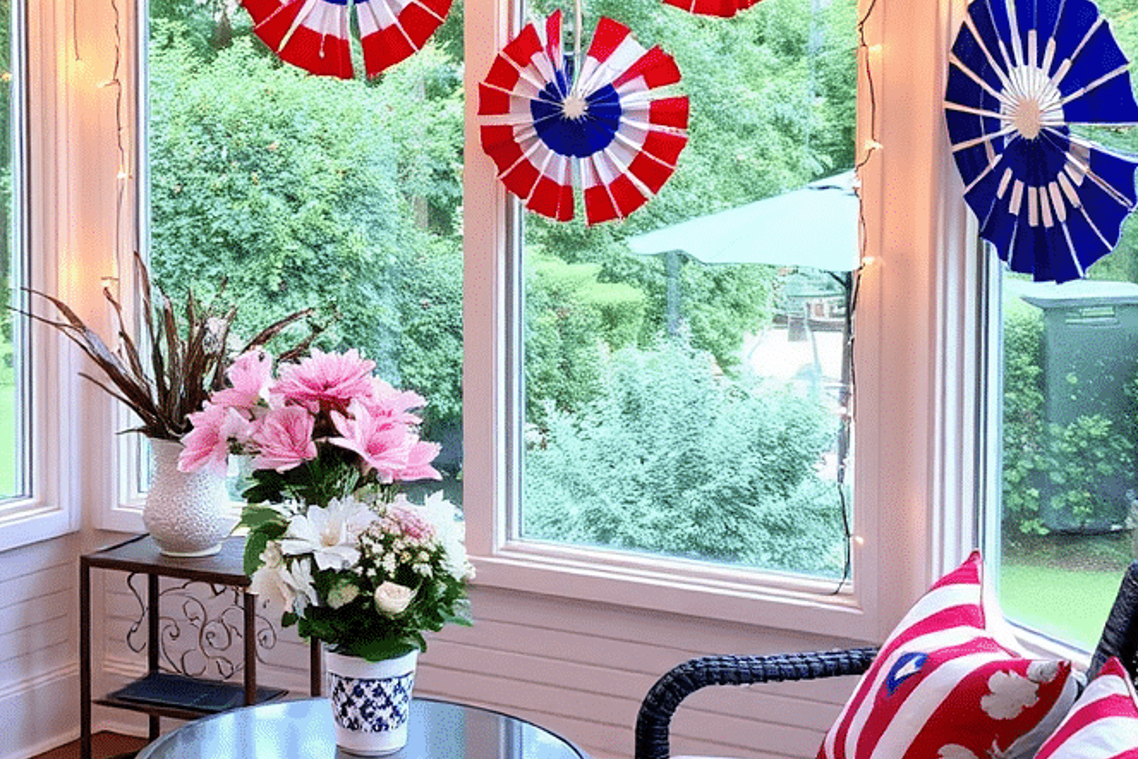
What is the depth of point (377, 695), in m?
3.08
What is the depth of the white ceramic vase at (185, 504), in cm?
455.9
